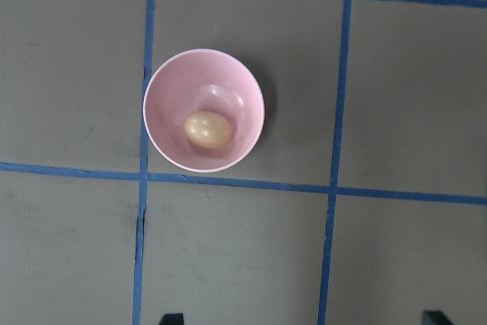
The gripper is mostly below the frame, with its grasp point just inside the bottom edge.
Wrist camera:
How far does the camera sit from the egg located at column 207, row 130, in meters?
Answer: 0.448
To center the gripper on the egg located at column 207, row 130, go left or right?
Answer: left
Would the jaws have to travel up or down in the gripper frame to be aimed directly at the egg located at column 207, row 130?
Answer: up
